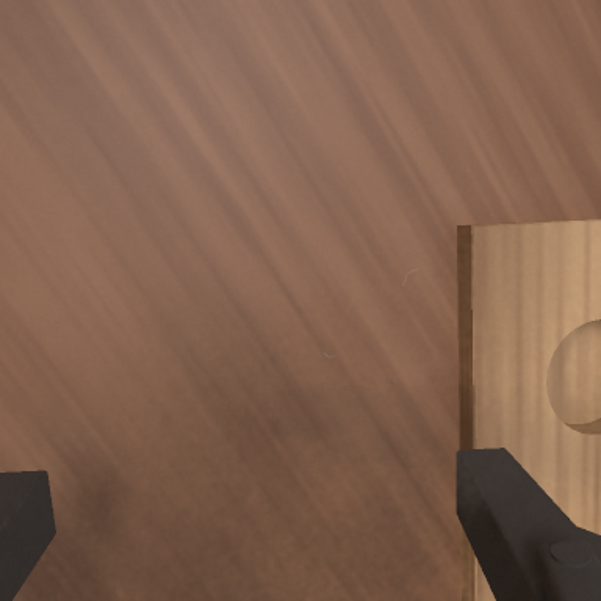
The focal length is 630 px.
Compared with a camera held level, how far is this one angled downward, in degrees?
~79°.

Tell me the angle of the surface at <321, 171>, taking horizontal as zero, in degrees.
~0°.

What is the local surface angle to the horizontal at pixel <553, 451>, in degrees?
~0°.

